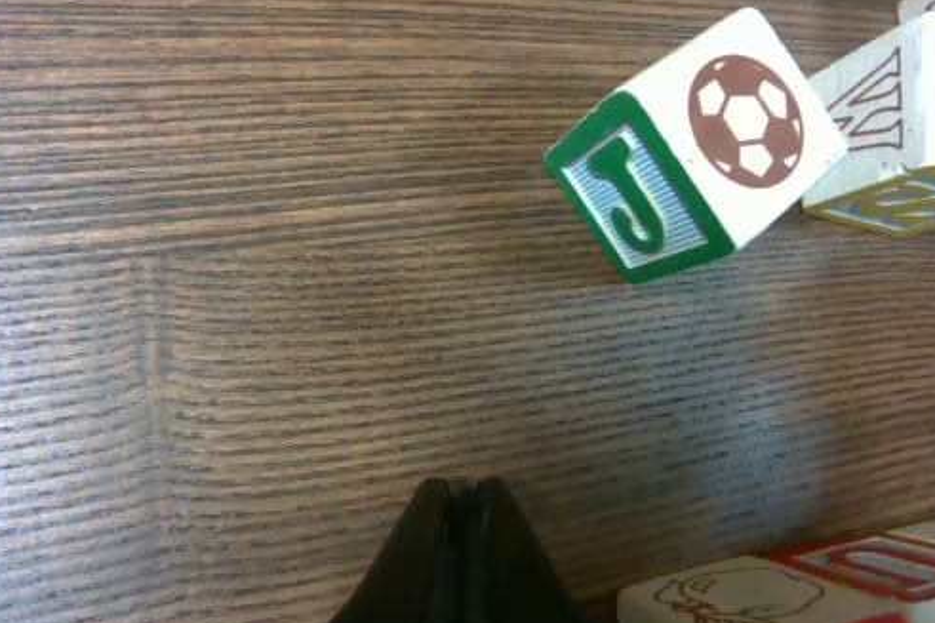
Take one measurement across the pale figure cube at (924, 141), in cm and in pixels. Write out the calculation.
Actual size ≈ 4.4 cm
Edges: (924, 12), (924, 229)
Size in pixels = 229 − 12 = 217 px
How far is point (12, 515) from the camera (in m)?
0.082
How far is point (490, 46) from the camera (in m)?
0.116
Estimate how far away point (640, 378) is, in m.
0.114
